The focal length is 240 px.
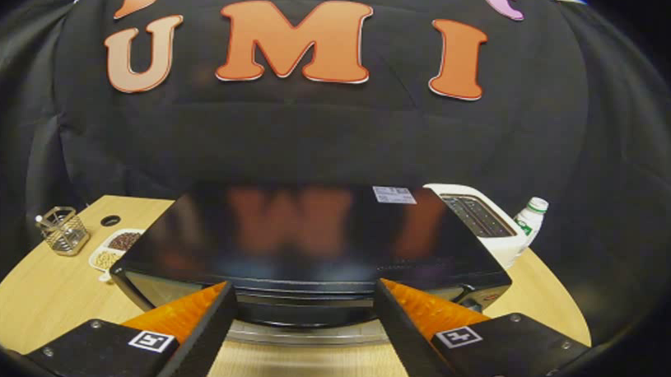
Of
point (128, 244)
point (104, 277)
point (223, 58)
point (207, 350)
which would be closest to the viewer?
point (207, 350)

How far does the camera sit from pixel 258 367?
164 millimetres

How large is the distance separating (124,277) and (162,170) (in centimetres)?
61.0

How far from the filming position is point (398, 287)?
0.128 metres

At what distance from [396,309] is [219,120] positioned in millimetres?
609

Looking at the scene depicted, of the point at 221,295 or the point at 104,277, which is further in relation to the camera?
the point at 104,277

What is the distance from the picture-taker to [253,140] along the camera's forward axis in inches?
22.54

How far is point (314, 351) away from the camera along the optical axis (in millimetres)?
195

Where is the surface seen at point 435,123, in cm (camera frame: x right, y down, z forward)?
(30.5, -18.7, 56.4)

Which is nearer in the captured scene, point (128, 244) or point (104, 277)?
point (104, 277)

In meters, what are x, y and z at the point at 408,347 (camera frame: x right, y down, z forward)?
(0.044, 0.070, 0.083)

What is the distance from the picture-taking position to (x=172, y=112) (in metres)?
0.522

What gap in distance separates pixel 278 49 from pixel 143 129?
49.9 cm

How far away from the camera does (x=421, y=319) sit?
9.1cm

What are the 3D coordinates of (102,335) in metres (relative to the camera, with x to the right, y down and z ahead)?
(-0.081, 0.056, 0.035)

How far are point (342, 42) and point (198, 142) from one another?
497 mm

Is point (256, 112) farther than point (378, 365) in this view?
Yes

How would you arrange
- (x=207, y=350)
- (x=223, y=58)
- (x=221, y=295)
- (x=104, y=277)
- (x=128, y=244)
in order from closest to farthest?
(x=207, y=350) → (x=221, y=295) → (x=104, y=277) → (x=128, y=244) → (x=223, y=58)

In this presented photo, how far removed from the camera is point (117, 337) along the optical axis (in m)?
0.039

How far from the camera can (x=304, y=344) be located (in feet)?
0.640

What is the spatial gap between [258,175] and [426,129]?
499mm

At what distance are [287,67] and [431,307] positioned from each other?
57.0 centimetres

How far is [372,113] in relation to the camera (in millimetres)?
557
